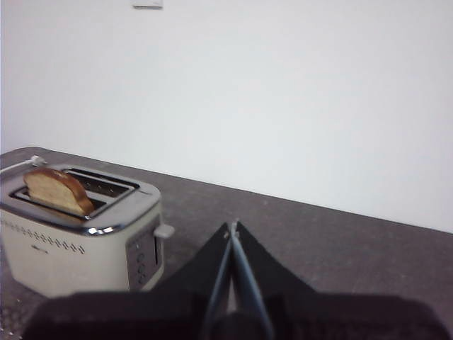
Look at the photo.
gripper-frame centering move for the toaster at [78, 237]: 20.2 cm to the left, 16.5 cm down
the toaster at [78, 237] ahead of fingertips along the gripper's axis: 25.8 cm
